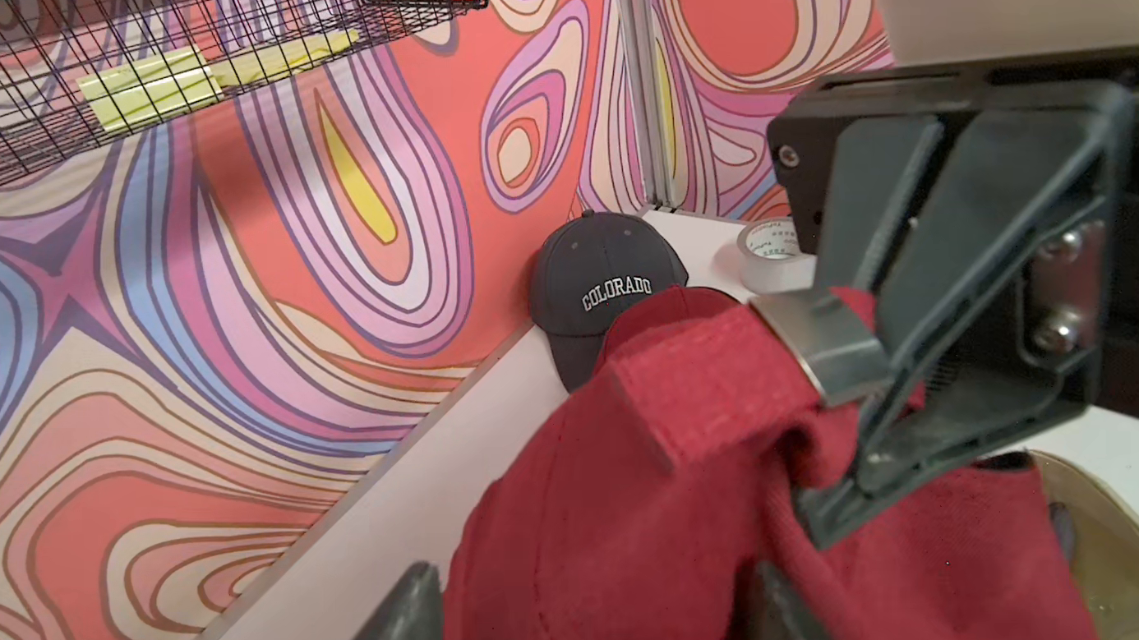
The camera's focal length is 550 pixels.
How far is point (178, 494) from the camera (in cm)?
45.3
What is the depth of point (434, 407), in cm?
64.9
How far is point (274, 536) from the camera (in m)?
0.52
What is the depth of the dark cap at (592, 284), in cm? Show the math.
Actual size: about 17.1 cm
Edges: (544, 332), (651, 226)
Size in the image = sqrt((651 - 544)^2 + (332 - 226)^2) = 151 px
Depth = focal length * actual size / size in the image = 550 * 17.1 / 151 = 62.3 cm
